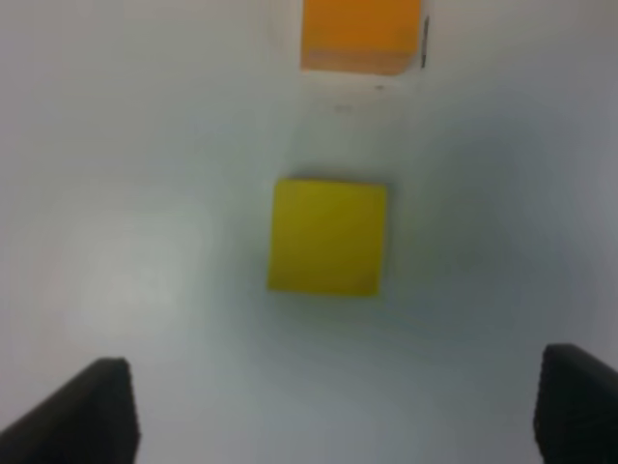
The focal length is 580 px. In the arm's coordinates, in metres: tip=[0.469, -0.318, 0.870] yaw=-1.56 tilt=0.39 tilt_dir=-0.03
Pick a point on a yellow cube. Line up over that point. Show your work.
Yellow cube: at (328, 237)
Going straight down, the gripper lands at: (313, 309)
Offset right in the image ≈ 0.004 m
Offset up in the image ≈ 0.030 m
Image right, in the arm's axes = (cos(yaw), sin(yaw)) = (cos(-1.56), sin(-1.56)) = (0.011, -1.000)
Image up, in the arm's axes = (-sin(yaw), cos(yaw)) = (1.000, 0.011)
Move = offset right × image right + offset up × image up = 0.004 × (0.011, -1.000) + 0.030 × (1.000, 0.011) = (0.030, -0.004) m
Goal = tip + move = (0.469, -0.318) + (0.030, -0.004) = (0.499, -0.322) m
Length of the move = √(0.030² + (-0.004)²) = 0.030 m
Lined up already (within 0.02 m)? 0.030 ≥ 0.02, so no
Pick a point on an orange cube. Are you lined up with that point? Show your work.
Orange cube: at (362, 33)
Going straight down, the gripper lands at: (313, 309)
Offset right in the image ≈ 0.016 m
Offset up in the image ≈ 0.098 m
Image right, in the arm's axes = (cos(yaw), sin(yaw)) = (cos(-1.56), sin(-1.56)) = (0.011, -1.000)
Image up, in the arm's axes = (-sin(yaw), cos(yaw)) = (1.000, 0.011)
Move = offset right × image right + offset up × image up = 0.016 × (0.011, -1.000) + 0.098 × (1.000, 0.011) = (0.098, -0.015) m
Goal = tip + move = (0.469, -0.318) + (0.098, -0.015) = (0.567, -0.333) m
Length of the move = √(0.098² + (-0.015)²) = 0.099 m
Lined up (within 0.02 m)? 0.099 ≥ 0.02, so no
